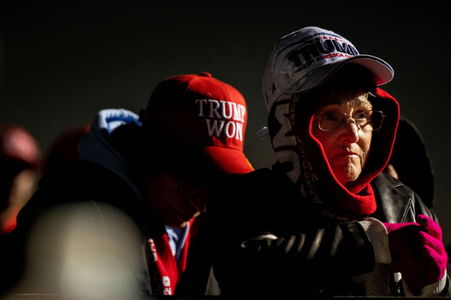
What distance separates the red scarf at (x=165, y=263) from the camera? Roughly is fine. Reply in plain English.
The camera is 178 cm from the red scarf at (x=165, y=263).
Could you estimate how far the man wearing red cap at (x=139, y=195) is from the camera? Roughly is fine. Reply in plain English.
Around 180 cm.
i need the depth for the red baseball cap at (x=200, y=119)
Roughly is fine. Reply in plain English.
The red baseball cap at (x=200, y=119) sits about 183 cm away.
How far from the camera would you say the white trump cap at (x=313, y=63) is? Roughly is fine. Reply in plain English.
I'd estimate 140 cm.
Depth reading at point (x=356, y=103)? Roughly is fine. Reply in plain English.
Looks like 139 cm.
Give the depth of the eyeglasses at (x=342, y=118) relative to the camera. Roughly is fine. Reply in plain English.
The depth is 139 cm.
